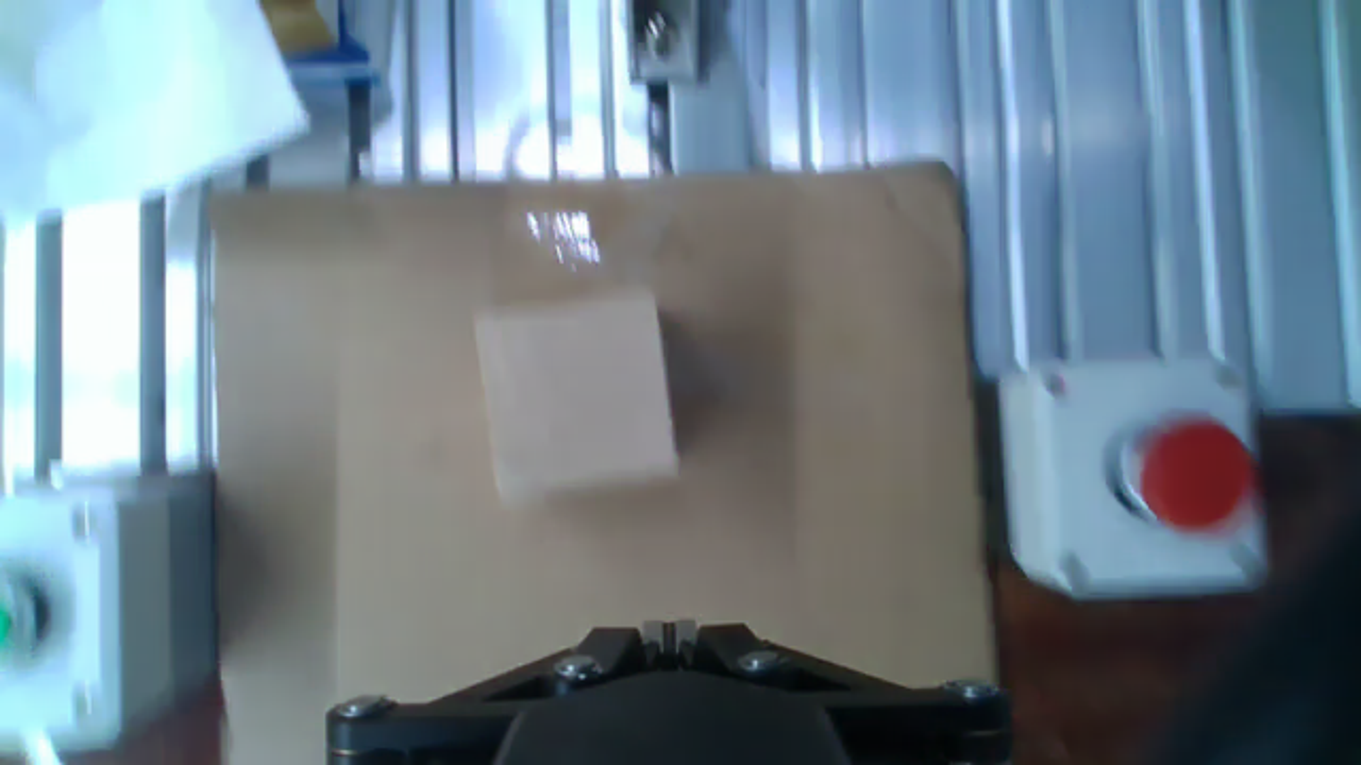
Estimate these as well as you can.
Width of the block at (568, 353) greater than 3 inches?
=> No.
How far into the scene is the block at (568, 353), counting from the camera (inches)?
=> 12.1
